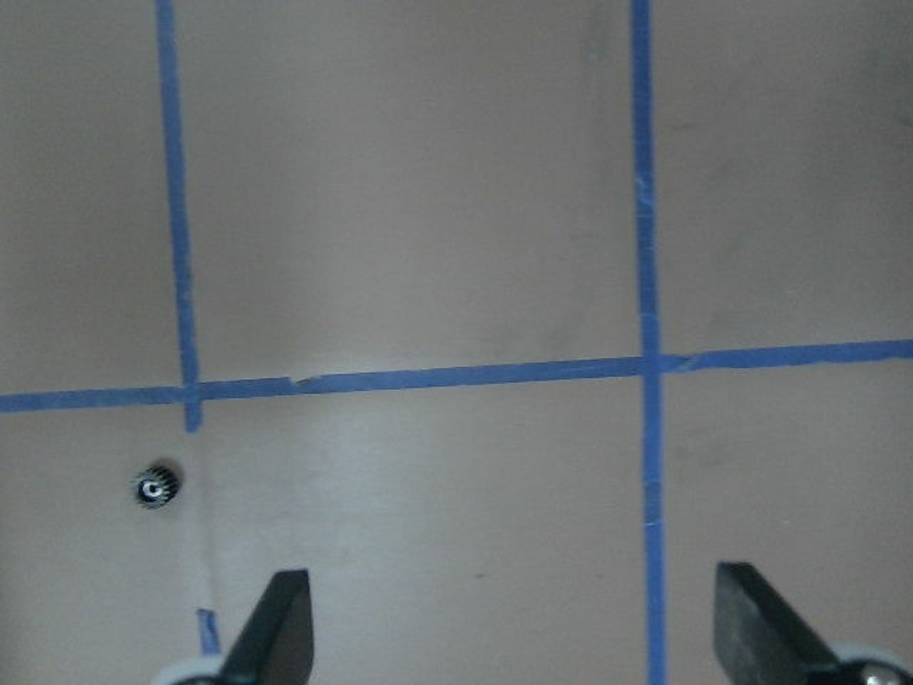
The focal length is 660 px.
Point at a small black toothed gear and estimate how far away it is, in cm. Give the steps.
Position in the image: (157, 485)
Opposite edges: (136, 500), (175, 473)
Apparent span = sqrt((175 - 136)^2 + (500 - 473)^2) = 47 px
Real span ≈ 2.6 cm
Distance = focal length * real span / apparent span = 660 * 2.6 / 47 = 36.5 cm
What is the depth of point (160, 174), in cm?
35.3
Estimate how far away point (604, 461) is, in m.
0.354
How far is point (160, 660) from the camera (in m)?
0.377
